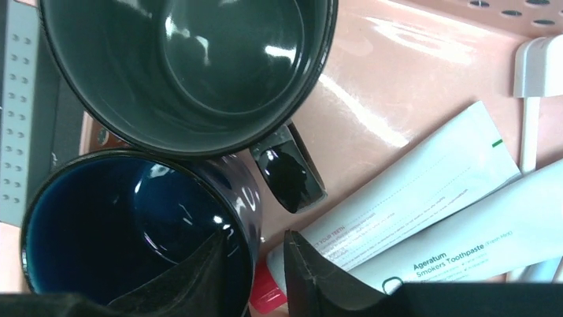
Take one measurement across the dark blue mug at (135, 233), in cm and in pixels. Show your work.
True size ≈ 8.6 cm
Endpoints: (25, 216), (257, 253)
Size in the image = √((257 − 25)² + (253 − 216)²) = 235 px
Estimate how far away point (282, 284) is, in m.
0.185
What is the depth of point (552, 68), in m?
0.154
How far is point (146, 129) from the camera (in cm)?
11.7
